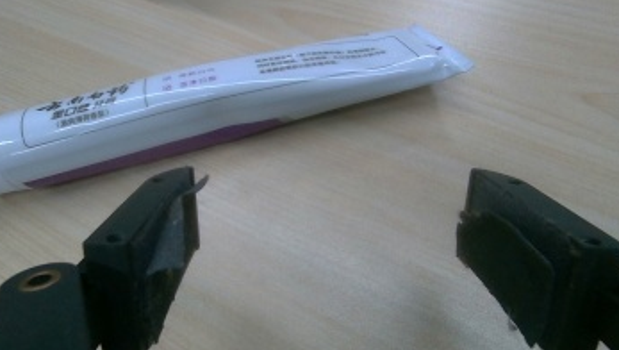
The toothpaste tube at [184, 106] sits 14 cm from the camera.
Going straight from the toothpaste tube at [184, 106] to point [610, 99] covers 17 cm.
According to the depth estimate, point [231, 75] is 14 cm from the camera.
